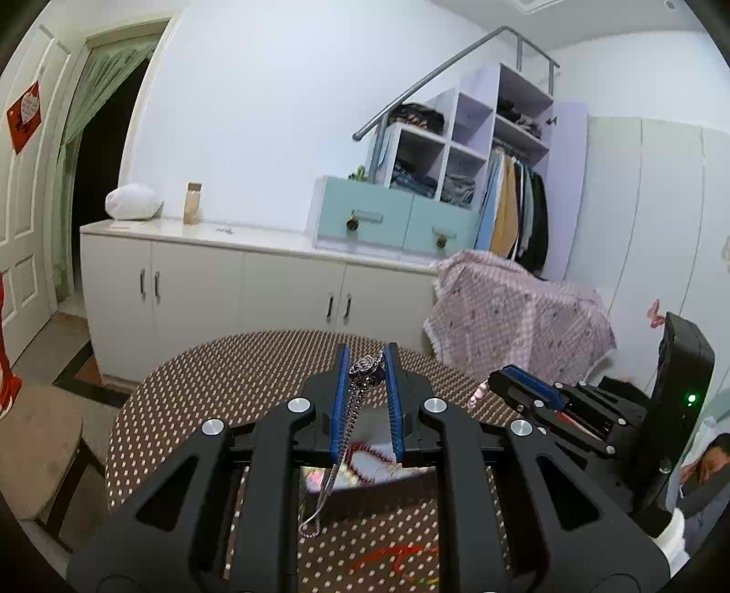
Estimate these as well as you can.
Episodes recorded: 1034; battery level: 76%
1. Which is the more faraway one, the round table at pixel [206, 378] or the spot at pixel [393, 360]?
The round table at pixel [206, 378]
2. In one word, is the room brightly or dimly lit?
Brightly
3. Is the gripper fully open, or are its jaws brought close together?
Jaws close together, nearly closed
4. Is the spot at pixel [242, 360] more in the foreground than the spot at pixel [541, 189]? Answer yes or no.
Yes
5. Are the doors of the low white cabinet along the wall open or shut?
The doors of the low white cabinet are shut.
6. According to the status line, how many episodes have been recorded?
1034 episodes
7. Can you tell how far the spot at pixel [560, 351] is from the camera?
869 millimetres
